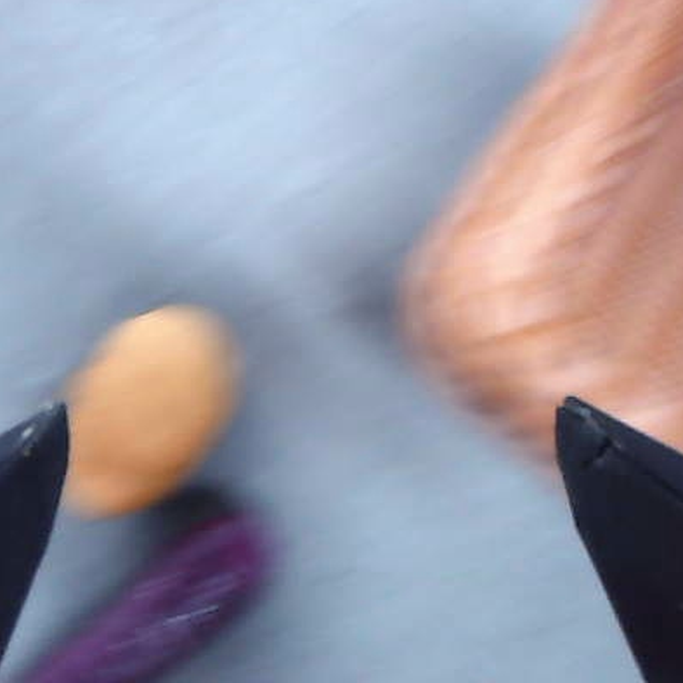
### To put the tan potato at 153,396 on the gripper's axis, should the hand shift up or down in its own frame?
down

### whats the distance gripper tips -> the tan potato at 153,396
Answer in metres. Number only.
0.212

